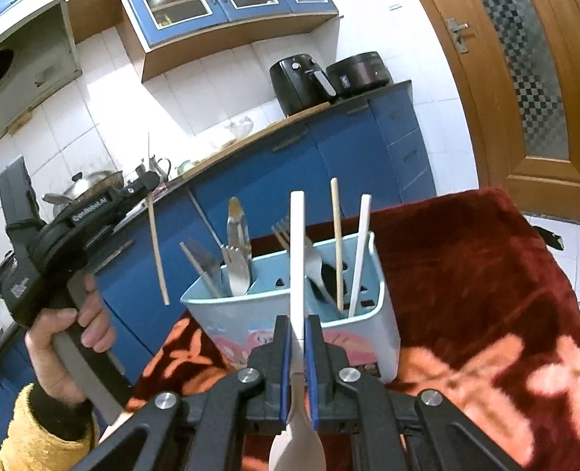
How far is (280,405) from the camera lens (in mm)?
68

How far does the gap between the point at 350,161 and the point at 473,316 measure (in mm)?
904

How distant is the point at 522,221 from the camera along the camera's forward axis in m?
0.258

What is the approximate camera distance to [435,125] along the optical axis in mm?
1223

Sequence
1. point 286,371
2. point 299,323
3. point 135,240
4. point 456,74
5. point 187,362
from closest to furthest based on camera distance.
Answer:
1. point 286,371
2. point 299,323
3. point 187,362
4. point 135,240
5. point 456,74

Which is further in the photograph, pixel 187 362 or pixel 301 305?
pixel 187 362

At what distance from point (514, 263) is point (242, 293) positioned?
0.296 m

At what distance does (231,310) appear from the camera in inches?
8.36

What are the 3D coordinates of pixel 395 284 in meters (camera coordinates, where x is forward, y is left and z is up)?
(0.298, -0.125, -0.057)

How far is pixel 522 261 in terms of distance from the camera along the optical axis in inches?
8.26

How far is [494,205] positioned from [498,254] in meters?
0.117

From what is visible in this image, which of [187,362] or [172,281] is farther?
[172,281]

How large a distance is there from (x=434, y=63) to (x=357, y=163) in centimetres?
72.9

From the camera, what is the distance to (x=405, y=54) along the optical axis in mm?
1079

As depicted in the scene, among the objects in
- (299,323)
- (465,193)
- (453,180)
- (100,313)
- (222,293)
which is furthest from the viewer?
(453,180)

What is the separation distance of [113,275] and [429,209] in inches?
29.85

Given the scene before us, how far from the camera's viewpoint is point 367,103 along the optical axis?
3.418ft

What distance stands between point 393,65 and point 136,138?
1.349 m

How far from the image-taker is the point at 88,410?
0.418 feet

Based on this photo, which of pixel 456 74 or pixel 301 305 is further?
pixel 456 74

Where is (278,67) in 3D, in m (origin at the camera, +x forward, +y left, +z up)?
(1.059, 0.055, 0.775)

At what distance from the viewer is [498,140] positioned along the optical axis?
96.5cm

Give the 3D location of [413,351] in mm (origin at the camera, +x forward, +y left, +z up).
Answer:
(228, -122, -113)
